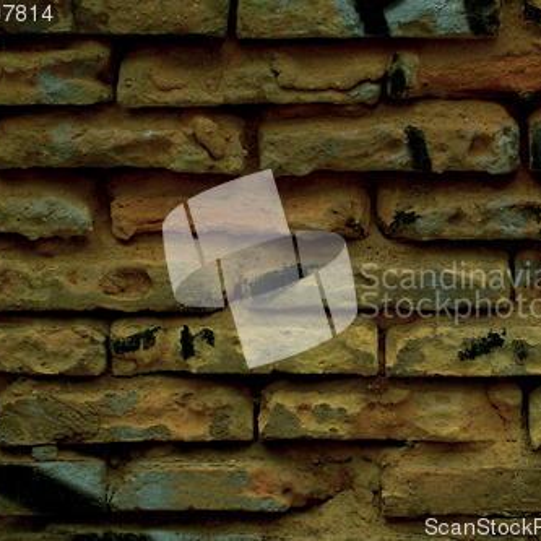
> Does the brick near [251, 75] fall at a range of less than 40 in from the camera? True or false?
True
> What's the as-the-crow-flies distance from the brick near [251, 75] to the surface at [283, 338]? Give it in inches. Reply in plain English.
Around 9 in, point to point.
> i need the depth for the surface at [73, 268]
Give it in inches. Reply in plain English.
Somewhere near 25 in.
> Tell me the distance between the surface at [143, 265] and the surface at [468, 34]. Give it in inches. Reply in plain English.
Approximately 14 in.
